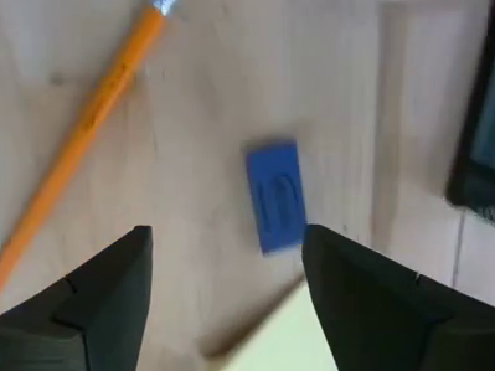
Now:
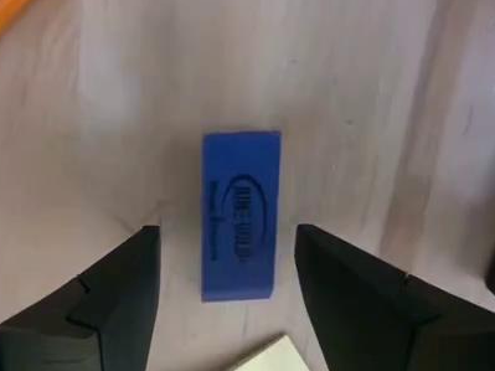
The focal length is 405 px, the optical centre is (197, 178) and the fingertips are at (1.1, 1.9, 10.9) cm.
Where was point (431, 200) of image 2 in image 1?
[401, 152]
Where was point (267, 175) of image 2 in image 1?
[292, 170]
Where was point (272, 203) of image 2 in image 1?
[298, 186]
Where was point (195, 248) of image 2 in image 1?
[252, 226]
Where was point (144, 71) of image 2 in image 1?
[197, 123]
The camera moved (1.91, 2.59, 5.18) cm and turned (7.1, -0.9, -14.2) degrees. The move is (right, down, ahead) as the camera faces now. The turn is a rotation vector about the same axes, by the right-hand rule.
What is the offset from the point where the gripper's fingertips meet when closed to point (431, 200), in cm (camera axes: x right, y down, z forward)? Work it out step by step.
Same point in image 1: (401, 152)
Lens distortion: small
Without the rotation = (401, 152) rotated by (-7.1, 0.9, 14.2) degrees = (404, 254)
Parallax in y = 254 - 200 = 54 px
Pixels from centre = 254 - 178 = 76 px
Depth = (focal length * move down - pixels from centre * move ahead) / parallax = (405 * 2.59 - 76 * 5.18) / 54 = (1048.95 - 393.68) / 54 = 655.27 / 54 = 12.1 cm
Right of the camera = (x - centre x) * depth / focal length = (431 - 197) * 12.1 / 405 = 7.0 cm
Down from the camera = (y - centre y) * depth / focal length = (200 - 178) * 12.1 / 405 = 0.7 cm
From the fingertips = (right, down, depth) - fingertips = (7.0, 0.7, 12.1) - (1.1, 1.9, 10.9) = (5.9, -1.2, 1.2) cm
Would the fingertips close on that exact spot? no
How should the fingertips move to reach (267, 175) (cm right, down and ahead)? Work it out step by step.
Same point in image 1: (292, 170)
Lens distortion: small
Without the rotation = (292, 170) rotated by (-7.1, 0.9, 14.2) degrees = (292, 245)
Parallax in y = 245 - 175 = 70 px
Pixels from centre = 245 - 178 = 67 px
Depth = (focal length * move down - pixels from centre * move ahead) / parallax = (405 * 2.59 - 67 * 5.18) / 70 = (1048.95 - 347.06) / 70 = 701.89 / 70 = 10.0 cm
Right of the camera = (x - centre x) * depth / focal length = (267 - 197) * 10.0 / 405 = 1.7 cm
Down from the camera = (y - centre y) * depth / focal length = (175 - 178) * 10.0 / 405 = -0.1 cm
From the fingertips = (right, down, depth) - fingertips = (1.7, -0.1, 10.0) - (1.1, 1.9, 10.9) = (0.6, -2.0, -0.9) cm
Would the fingertips close on that exact spot? no
